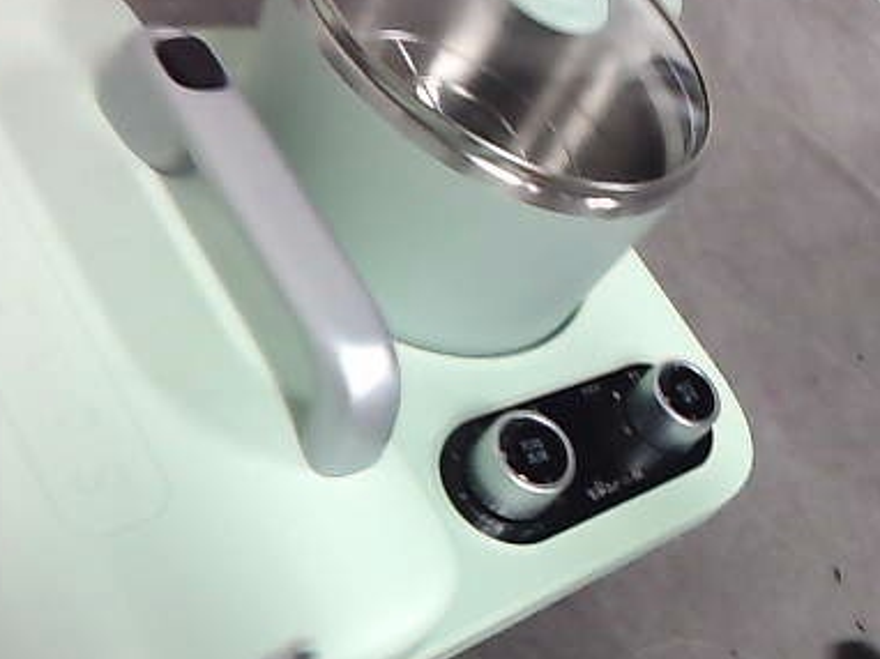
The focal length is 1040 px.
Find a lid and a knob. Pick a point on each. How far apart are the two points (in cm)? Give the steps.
Lid: at (480, 12), depth ≈ 35.0 cm
Knob: at (521, 461), depth ≈ 34.5 cm
Offset in the image plane ≈ 15.1 cm
Depth offset = 35.0 − 34.5 = 0.5 cm
Distance = √(offset in the image plane² + depth offset²) = √(15.1² + 0.5²) = 15.1 cm
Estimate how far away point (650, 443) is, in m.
0.400
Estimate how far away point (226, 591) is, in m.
0.257
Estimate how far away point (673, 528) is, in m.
0.392
